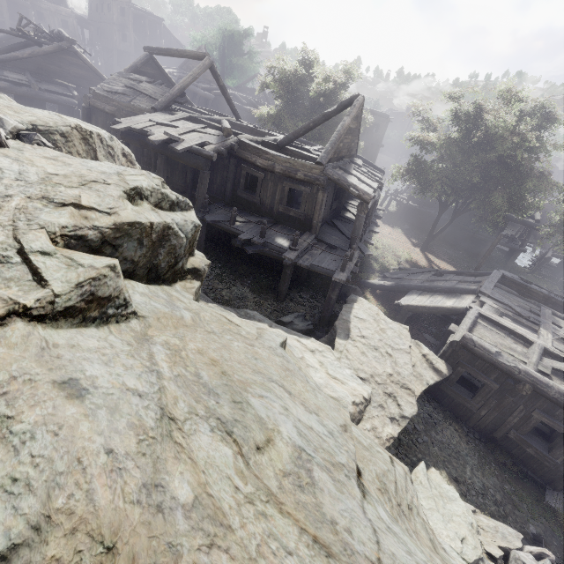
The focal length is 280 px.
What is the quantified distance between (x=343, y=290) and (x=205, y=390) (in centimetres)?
1370

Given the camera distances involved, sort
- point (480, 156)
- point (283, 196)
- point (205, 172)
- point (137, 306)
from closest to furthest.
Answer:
point (137, 306) < point (205, 172) < point (283, 196) < point (480, 156)

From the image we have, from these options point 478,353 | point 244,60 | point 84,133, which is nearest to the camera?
point 84,133

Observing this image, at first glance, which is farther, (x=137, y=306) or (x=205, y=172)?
(x=205, y=172)

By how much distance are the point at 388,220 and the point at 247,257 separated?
21615 millimetres

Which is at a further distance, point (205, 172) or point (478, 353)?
point (205, 172)

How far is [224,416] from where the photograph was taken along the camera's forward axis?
190 centimetres

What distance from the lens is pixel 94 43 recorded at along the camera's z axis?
39281 mm

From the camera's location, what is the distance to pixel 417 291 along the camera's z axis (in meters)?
14.8

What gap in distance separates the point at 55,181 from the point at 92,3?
60.1m

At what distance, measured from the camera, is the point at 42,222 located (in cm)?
284

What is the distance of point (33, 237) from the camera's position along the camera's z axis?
2.57m

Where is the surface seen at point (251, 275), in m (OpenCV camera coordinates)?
(-1.51, -0.33, 13.98)

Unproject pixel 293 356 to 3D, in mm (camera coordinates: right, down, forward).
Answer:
(190, 1285, 4867)

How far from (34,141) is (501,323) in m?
15.0

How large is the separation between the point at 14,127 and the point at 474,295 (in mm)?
16389

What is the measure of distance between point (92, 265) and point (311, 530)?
2580mm

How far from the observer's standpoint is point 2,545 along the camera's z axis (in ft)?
3.24

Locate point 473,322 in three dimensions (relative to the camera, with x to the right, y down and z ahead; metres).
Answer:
(7.34, 1.54, 10.80)

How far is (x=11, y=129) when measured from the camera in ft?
16.8

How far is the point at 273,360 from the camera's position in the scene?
326 centimetres

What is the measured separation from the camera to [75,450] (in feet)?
4.22

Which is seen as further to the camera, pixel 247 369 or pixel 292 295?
pixel 292 295
